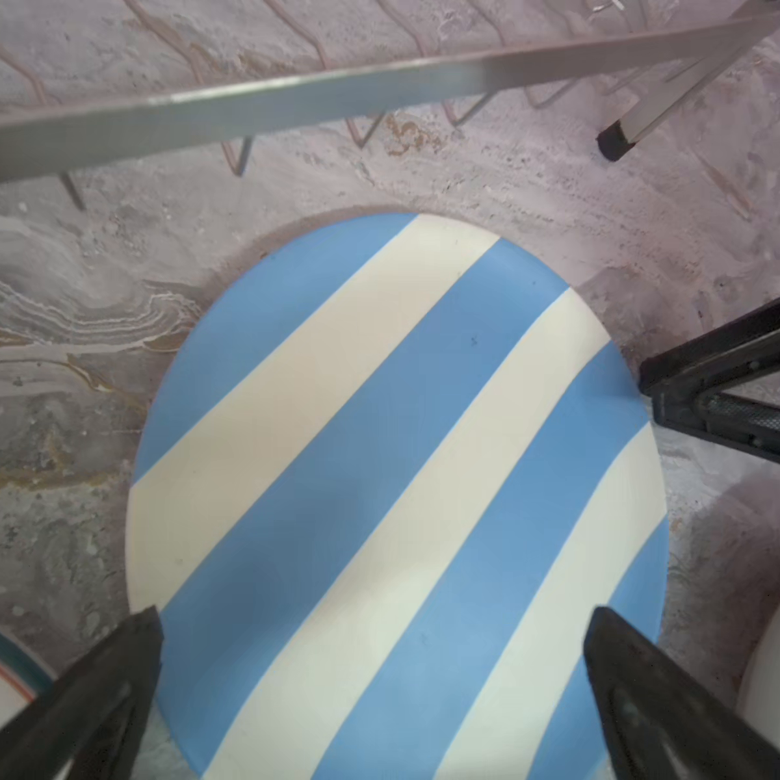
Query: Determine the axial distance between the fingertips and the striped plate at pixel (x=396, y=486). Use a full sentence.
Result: Counting only the direction the gripper points, the striped plate at pixel (x=396, y=486) is ahead of the jaw tips by 6.2 cm.
